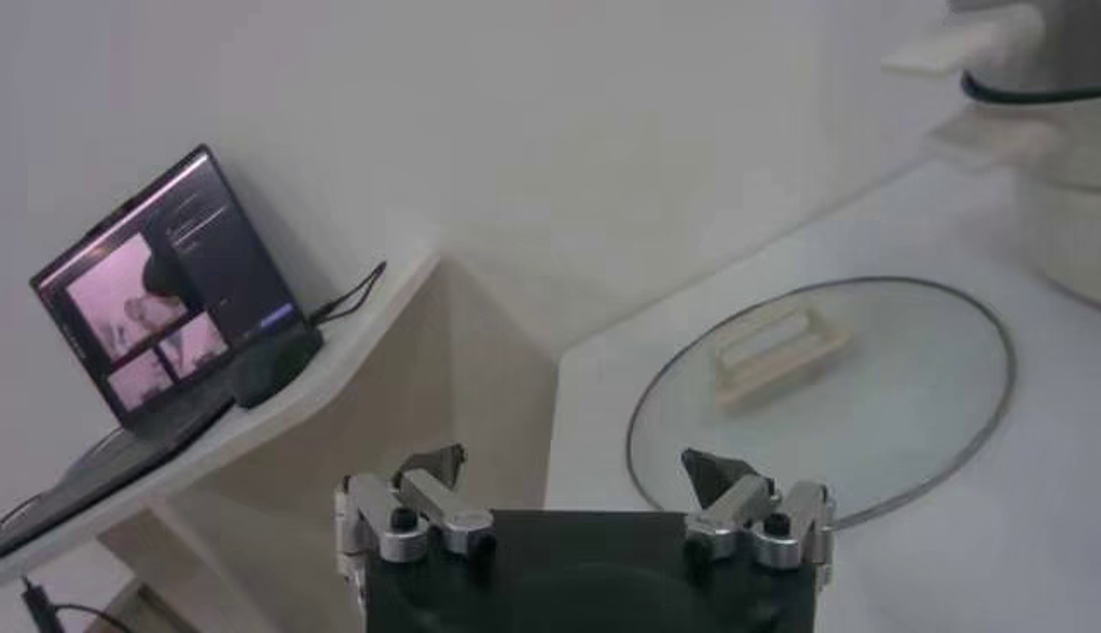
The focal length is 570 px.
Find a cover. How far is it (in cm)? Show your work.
Pixel: (895, 396)
Edge pixels: (626, 471), (1012, 345)
Size in the image = sqrt((1012 - 626)^2 + (471 - 345)^2) = 406 px
True size: about 27.6 cm
Depth = focal length * true size / size in the image = 570 * 27.6 / 406 = 38.7 cm
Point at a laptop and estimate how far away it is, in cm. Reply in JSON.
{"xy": [164, 284], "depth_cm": 72.9}
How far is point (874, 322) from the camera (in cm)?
44.7
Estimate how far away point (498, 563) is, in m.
0.147
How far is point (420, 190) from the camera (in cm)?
68.5
